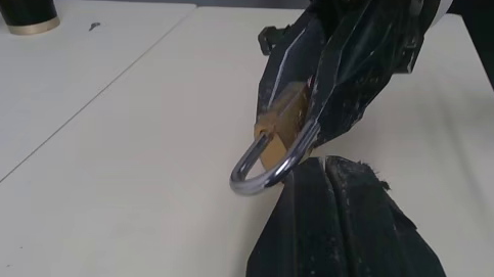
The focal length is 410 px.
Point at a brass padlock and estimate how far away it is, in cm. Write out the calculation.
Location: (282, 122)
Opposite edges: (264, 113), (298, 134)
Size in pixels = sqrt((298 - 264)^2 + (134 - 113)^2) = 40 px
Real size: about 1.1 cm
Depth = focal length * real size / size in pixels = 410 * 1.1 / 40 = 11.3 cm
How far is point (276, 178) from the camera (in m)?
0.107
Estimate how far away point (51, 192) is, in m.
0.294
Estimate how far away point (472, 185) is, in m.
0.287
